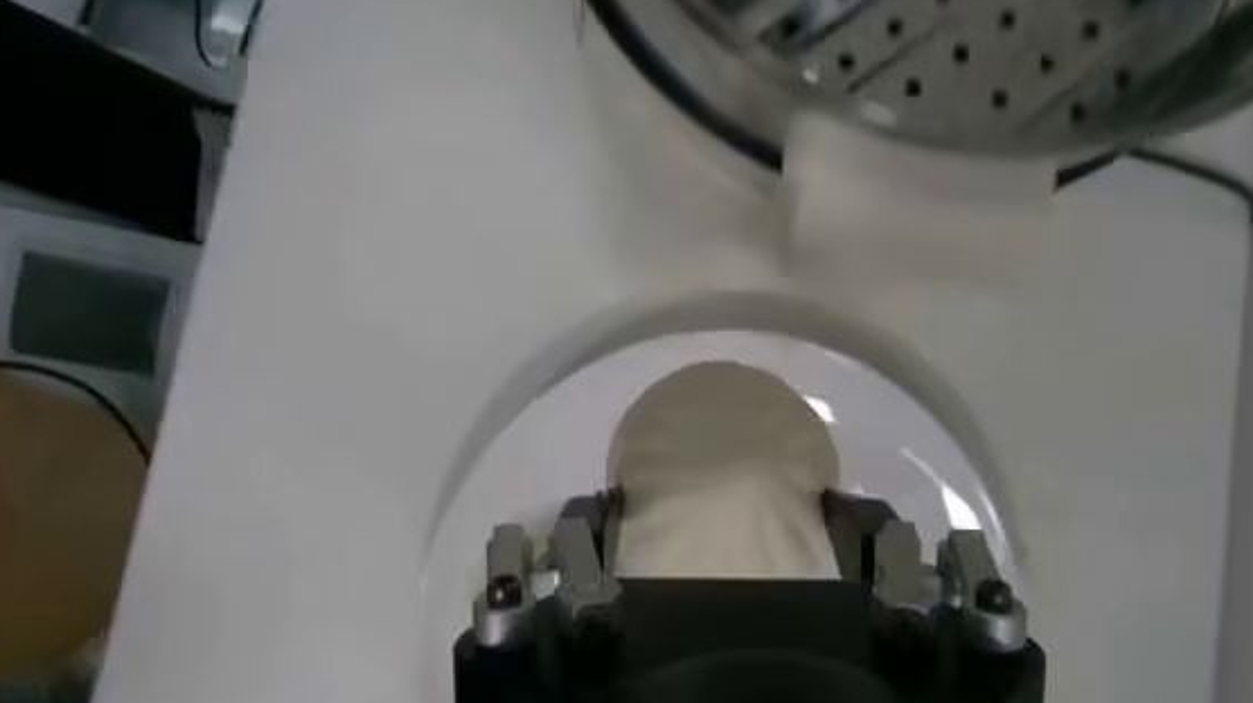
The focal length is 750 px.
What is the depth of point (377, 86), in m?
0.415
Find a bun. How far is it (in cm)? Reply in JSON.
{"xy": [717, 469], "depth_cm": 23.7}
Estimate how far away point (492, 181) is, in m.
0.414
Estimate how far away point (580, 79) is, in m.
0.425
